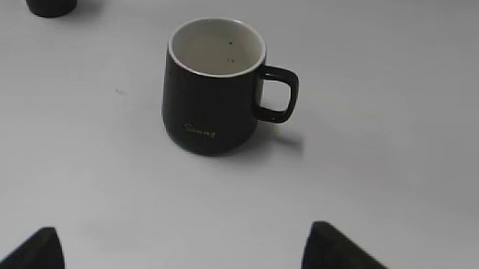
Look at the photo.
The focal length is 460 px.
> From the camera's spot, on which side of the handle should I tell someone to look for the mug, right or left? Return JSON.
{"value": "left"}
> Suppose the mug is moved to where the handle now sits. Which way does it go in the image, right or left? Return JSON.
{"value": "right"}
